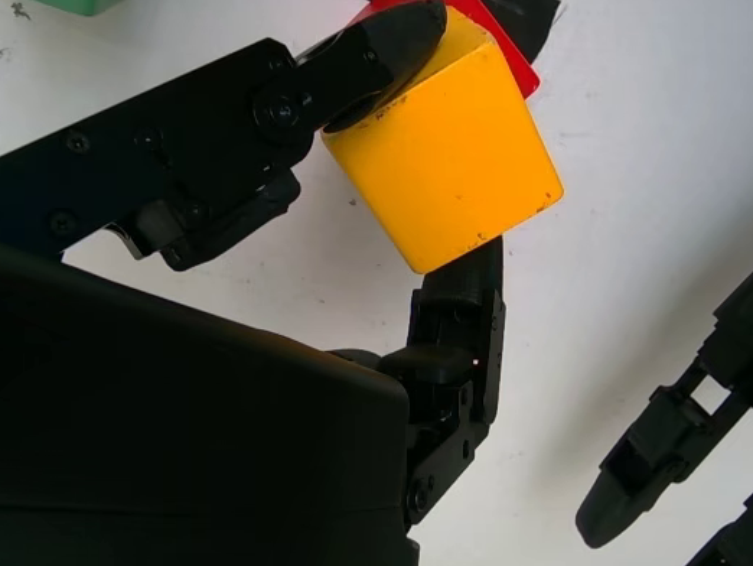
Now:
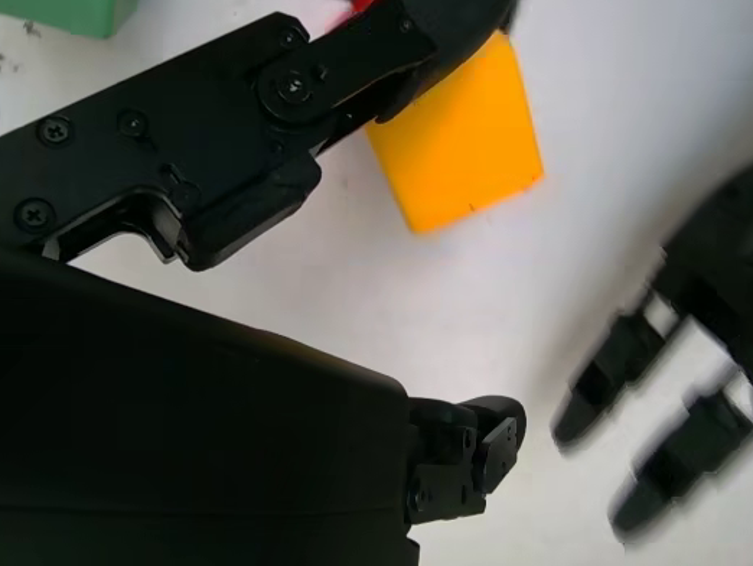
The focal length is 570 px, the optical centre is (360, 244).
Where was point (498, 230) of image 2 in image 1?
[523, 270]
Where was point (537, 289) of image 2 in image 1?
[565, 341]
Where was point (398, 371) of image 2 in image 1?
hidden
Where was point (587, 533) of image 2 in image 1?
out of view
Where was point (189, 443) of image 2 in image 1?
on the gripper
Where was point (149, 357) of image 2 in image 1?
on the gripper
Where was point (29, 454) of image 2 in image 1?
on the gripper
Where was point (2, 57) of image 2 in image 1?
out of view
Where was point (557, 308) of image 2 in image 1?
[586, 364]
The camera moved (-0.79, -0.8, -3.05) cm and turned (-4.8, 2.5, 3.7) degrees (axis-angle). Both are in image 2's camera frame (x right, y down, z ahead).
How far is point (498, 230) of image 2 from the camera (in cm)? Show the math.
Match in image 1: (523, 270)
Lens distortion: small
Corrected for the turn = (523, 270) rotated by (4.8, -2.5, -3.7) degrees = (496, 213)
Parallax in y = 213 - 230 = -17 px
Pixels from centre = 213 - 244 = -31 px
Depth = (focal length · move down - pixels from centre · move ahead) / parallax = (570 · (-0.8) - (-31) · (-3.05)) / (-17) = (-456 - 94.55) / (-17) = -550.55 / (-17) = 32.4 cm
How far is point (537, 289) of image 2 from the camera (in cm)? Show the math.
Match in image 1: (565, 341)
Lens distortion: small
Corrected for the turn = (565, 341) rotated by (4.8, -2.5, -3.7) degrees = (540, 279)
Parallax in y = 279 - 289 = -10 px
Pixels from centre = 279 - 244 = 35 px
Depth = (focal length · move down - pixels from centre · move ahead) / parallax = (570 · (-0.8) - 35 · (-3.05)) / (-10) = (-456 - (-106.75)) / (-10) = -349.25 / (-10) = 34.9 cm
